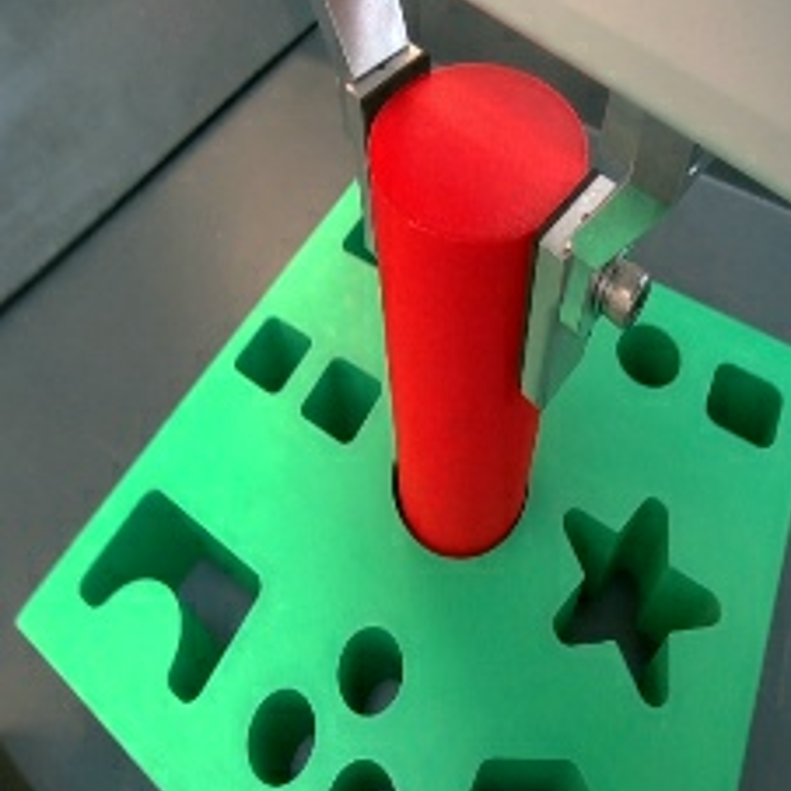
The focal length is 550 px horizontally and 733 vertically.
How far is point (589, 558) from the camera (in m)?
0.22
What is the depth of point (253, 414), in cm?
22.9
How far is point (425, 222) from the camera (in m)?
0.11
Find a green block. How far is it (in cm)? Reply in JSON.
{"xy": [509, 659], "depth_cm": 17.9}
